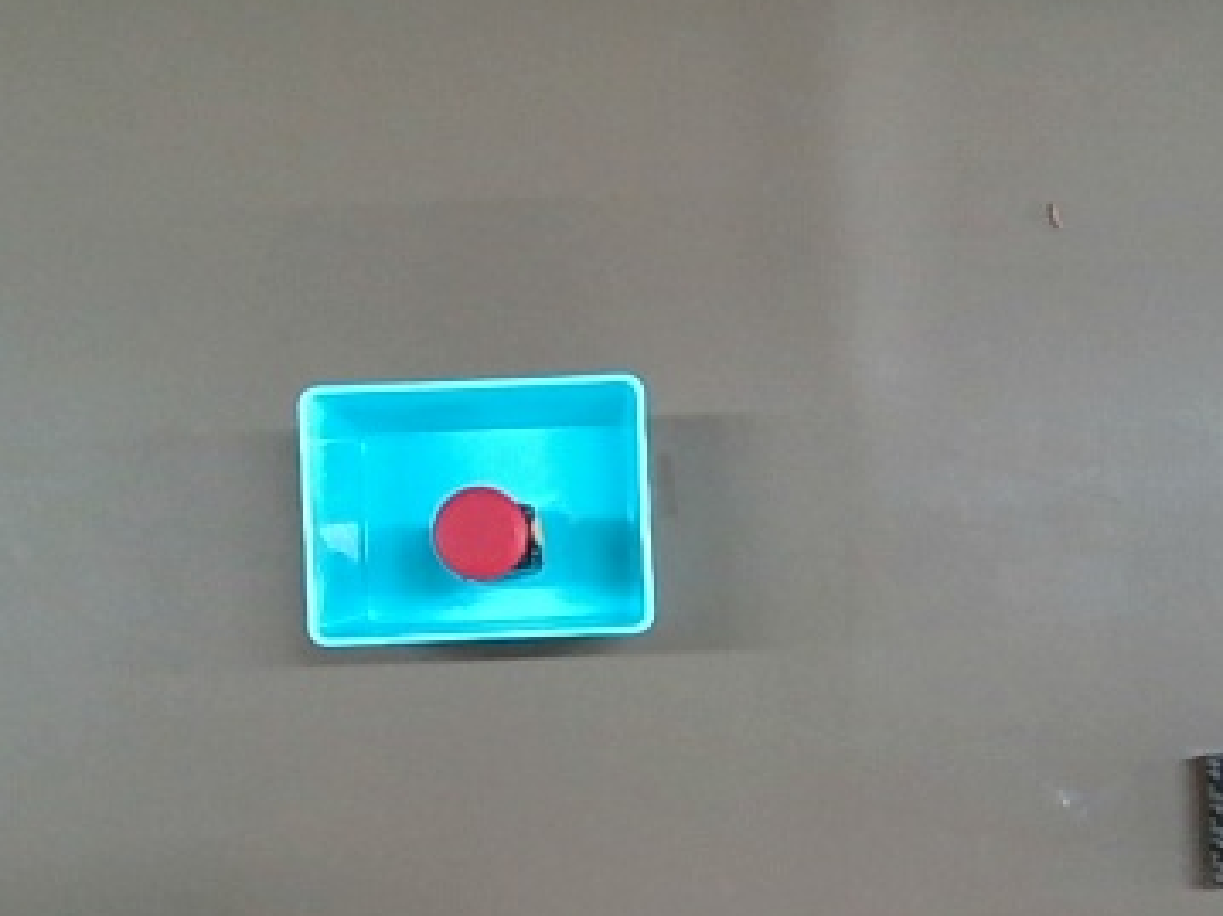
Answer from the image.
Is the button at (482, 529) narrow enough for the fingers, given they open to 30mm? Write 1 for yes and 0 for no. 0
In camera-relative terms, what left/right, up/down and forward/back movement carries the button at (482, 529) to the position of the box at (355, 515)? Left 70mm, then up 13mm, then forward 70mm
